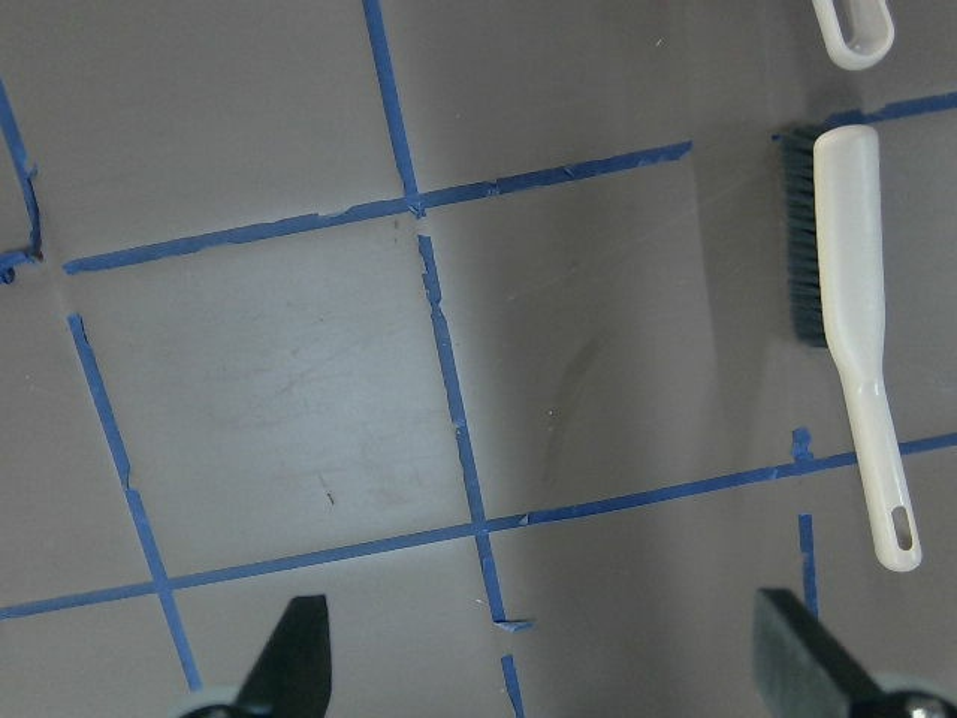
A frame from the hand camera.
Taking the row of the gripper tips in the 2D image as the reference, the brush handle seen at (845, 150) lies above it.
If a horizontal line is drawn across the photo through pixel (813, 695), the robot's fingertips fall above it.
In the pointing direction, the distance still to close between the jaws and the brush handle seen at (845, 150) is 10.5 in.
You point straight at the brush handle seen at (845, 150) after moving 8.0 in right and 6.1 in up.
